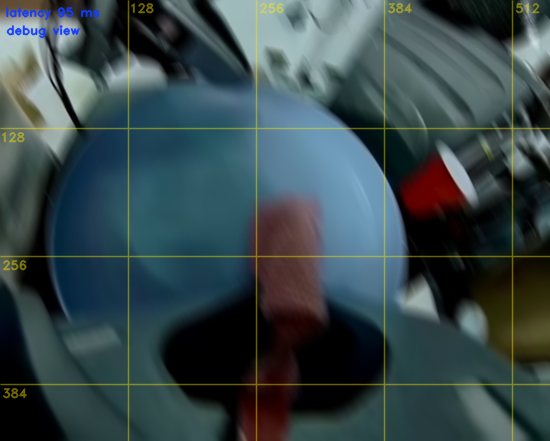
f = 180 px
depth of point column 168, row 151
The depth is 0.131 m.

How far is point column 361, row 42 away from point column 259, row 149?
It's about 0.657 m.

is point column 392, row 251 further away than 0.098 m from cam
Yes.

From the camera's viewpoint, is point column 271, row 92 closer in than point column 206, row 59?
No.

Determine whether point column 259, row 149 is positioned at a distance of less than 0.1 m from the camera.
No.

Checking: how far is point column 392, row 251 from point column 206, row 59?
Roughly 0.212 m.

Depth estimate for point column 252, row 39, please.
Maybe 1.081 m.

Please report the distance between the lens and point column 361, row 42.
0.387 m or so.

